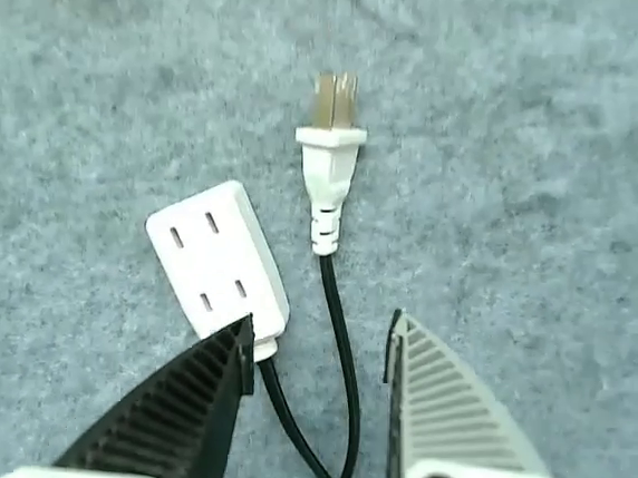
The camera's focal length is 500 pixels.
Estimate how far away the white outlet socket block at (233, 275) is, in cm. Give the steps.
Real size ≈ 3.2 cm
Edges: (179, 298), (272, 259)
Size in the image = √((272 − 179)² + (298 − 259)²) = 101 px
Distance = focal length × real size ÷ size in the image = 500 × 3.2 ÷ 101 = 15.8 cm
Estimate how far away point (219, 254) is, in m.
0.151
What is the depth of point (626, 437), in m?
0.179
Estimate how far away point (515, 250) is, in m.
0.169
